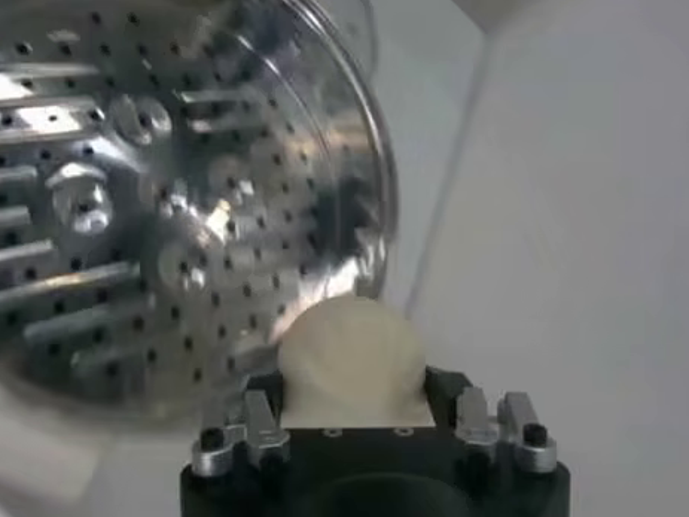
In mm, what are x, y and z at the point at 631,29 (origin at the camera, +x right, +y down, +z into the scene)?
(315, -251, 544)

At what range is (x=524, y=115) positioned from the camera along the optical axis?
1.986ft

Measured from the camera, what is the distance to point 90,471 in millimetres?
409

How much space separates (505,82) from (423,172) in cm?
15.8

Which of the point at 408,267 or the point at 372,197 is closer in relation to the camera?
the point at 372,197

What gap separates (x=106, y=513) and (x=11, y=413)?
0.12 meters

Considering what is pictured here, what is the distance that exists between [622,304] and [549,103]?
0.27m

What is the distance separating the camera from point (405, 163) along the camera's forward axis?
678mm

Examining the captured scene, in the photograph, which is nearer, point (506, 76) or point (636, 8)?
point (636, 8)

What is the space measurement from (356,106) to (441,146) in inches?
14.57

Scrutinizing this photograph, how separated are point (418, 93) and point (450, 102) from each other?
0.200 ft

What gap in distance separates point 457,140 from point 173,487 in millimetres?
551

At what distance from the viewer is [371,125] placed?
368mm

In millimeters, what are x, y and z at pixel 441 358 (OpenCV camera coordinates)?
(106, 110, 539)

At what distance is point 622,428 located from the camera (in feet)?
1.29

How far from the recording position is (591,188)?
0.49m

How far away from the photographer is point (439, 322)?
0.56 meters

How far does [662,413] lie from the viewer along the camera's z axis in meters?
0.38

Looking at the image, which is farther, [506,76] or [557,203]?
[506,76]

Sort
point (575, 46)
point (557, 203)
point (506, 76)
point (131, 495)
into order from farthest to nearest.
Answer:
point (506, 76) > point (575, 46) > point (557, 203) > point (131, 495)

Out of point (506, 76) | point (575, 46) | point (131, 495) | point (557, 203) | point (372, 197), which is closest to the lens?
point (372, 197)

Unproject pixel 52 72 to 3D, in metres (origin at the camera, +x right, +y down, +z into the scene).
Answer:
(-0.194, -0.123, 0.321)

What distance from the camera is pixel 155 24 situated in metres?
0.36
